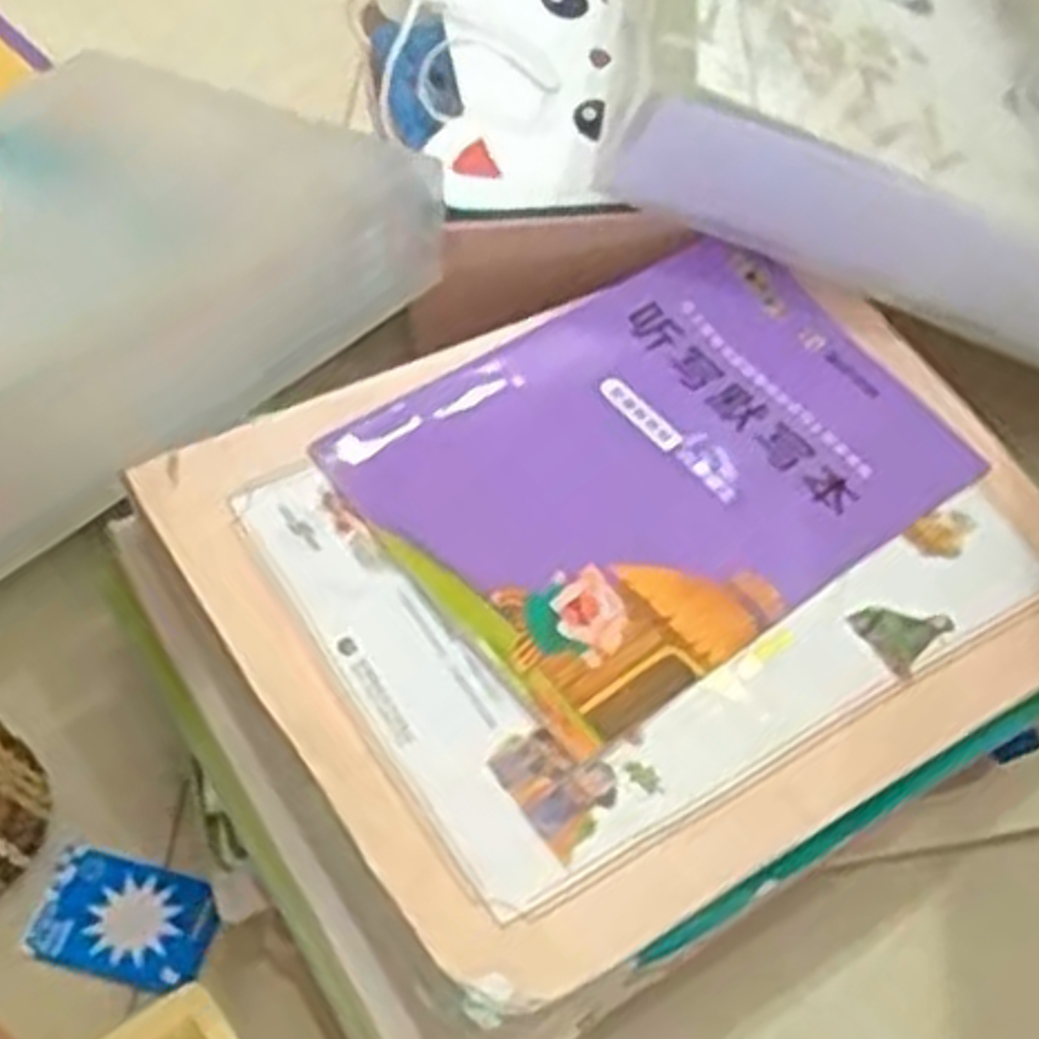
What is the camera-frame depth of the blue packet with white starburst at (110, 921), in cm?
48.5
